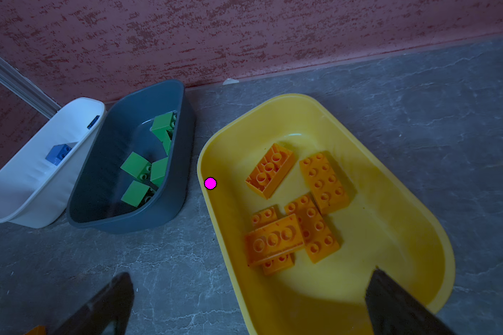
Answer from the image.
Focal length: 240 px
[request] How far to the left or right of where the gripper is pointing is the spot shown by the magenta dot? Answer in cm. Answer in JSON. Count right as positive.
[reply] {"right_cm": -4.0}
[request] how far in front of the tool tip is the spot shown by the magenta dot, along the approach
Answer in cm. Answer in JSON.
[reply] {"value_cm": 17.8}
